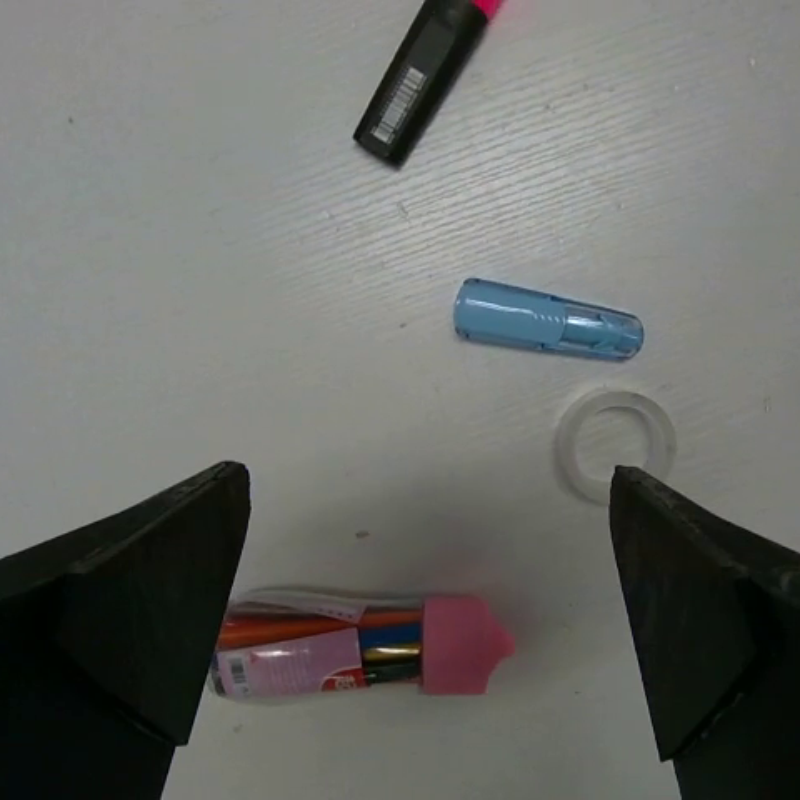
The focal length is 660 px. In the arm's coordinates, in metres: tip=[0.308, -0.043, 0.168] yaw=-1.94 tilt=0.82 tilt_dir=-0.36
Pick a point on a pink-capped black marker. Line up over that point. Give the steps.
Pink-capped black marker: pixel (445, 34)
Where the gripper would land: (443, 418)
Gap right in the image ≈ 0.002 m
Gap up in the image ≈ 0.165 m
Image right, in the arm's axes = (cos(yaw), sin(yaw)) = (cos(-1.94), sin(-1.94)) = (-0.361, -0.933)
Image up, in the arm's axes = (-sin(yaw), cos(yaw)) = (0.933, -0.361)
Move = gap right * image right + gap up * image up = 0.002 * (-0.361, -0.933) + 0.165 * (0.933, -0.361) = (0.153, -0.061) m
Goal = tip + move = (0.308, -0.043) + (0.153, -0.061) = (0.461, -0.104) m
Distance to move = sqrt(0.153^2 + (-0.061)^2) = 0.165 m
Lined up before moving (within 0.02 m)? 0.165 >= 0.02, so no
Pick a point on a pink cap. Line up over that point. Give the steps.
Pink cap: pixel (467, 642)
Where the gripper would land: (443, 418)
Gap right in the image ≈ 0.012 m
Gap up in the image ≈ -0.096 m
Image right, in the arm's axes = (cos(yaw), sin(yaw)) = (cos(-1.94), sin(-1.94)) = (-0.361, -0.933)
Image up, in the arm's axes = (-sin(yaw), cos(yaw)) = (0.933, -0.361)
Move = gap right * image right + gap up * image up = 0.012 * (-0.361, -0.933) + (-0.096) * (0.933, -0.361) = (-0.094, 0.023) m
Goal = tip + move = (0.308, -0.043) + (-0.094, 0.023) = (0.214, -0.020) m
Distance to move = sqrt((-0.094)^2 + 0.023^2) = 0.097 m
Lined up before moving (within 0.02 m)? 0.097 >= 0.02, so no
